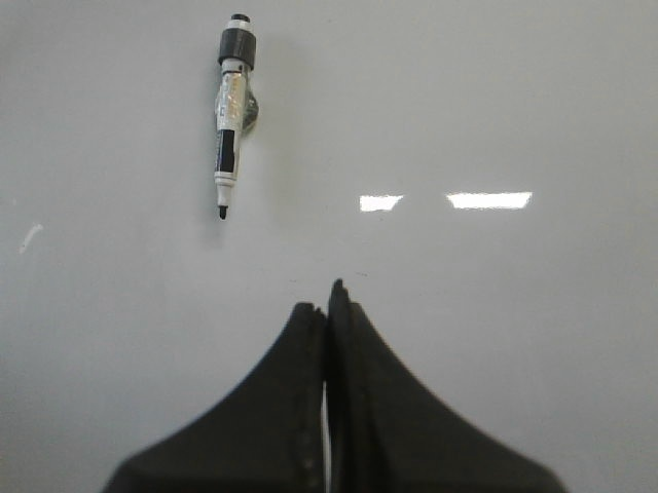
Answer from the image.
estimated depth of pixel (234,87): 34 cm
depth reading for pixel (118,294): 35 cm
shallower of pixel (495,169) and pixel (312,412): pixel (312,412)
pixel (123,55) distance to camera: 36 cm
